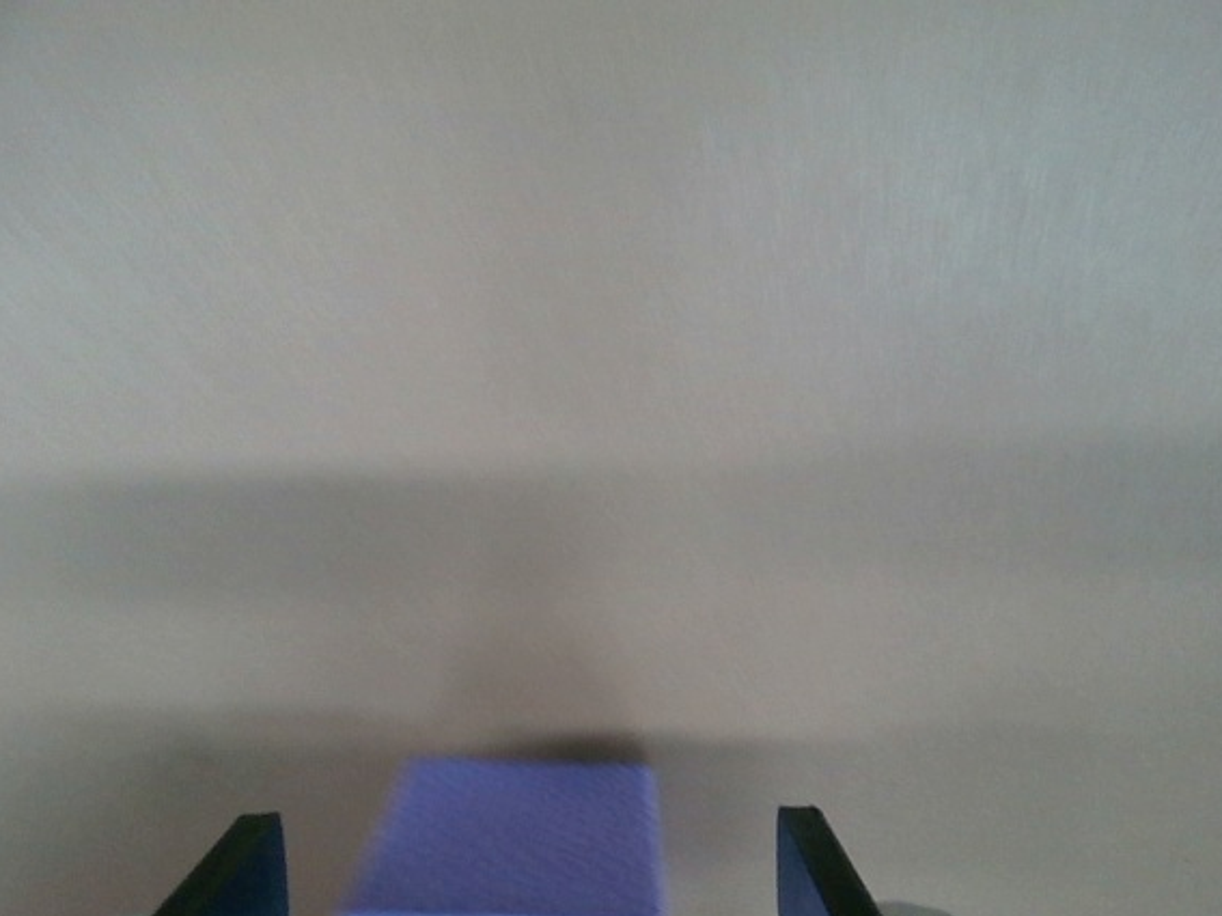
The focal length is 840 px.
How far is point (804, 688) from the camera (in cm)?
20.2
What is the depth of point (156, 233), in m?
0.187
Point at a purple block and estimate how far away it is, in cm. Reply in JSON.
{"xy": [516, 882], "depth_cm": 15.2}
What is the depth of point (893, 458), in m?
0.190
